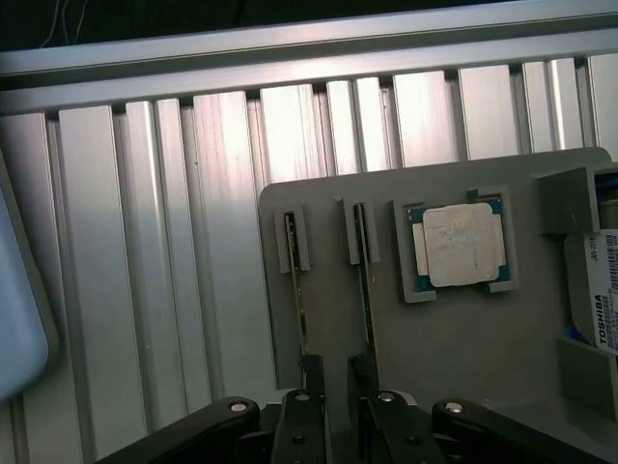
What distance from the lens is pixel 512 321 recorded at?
0.218 m

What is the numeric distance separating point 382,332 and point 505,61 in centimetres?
17.9

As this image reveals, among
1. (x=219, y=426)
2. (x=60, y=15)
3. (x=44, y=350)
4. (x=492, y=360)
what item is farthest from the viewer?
(x=60, y=15)

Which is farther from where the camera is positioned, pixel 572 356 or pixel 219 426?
pixel 572 356

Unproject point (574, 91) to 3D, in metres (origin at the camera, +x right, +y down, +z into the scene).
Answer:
(0.162, -0.088, 0.228)

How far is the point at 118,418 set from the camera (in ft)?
0.726

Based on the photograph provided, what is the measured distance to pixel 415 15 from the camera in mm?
227

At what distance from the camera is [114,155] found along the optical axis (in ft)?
0.733

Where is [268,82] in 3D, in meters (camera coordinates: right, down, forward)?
(-0.023, -0.092, 0.227)

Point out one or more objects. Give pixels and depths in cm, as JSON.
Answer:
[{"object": "grey holder", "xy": [464, 338], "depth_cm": 21.7}]

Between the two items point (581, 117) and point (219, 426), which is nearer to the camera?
point (219, 426)

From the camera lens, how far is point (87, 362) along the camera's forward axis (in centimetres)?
22.1

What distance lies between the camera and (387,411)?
0.096 metres

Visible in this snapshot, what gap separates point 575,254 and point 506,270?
37 mm

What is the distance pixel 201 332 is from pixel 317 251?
0.272 ft

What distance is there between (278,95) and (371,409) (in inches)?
7.25

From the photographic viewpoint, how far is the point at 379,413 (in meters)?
0.096

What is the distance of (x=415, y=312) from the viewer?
21.7cm
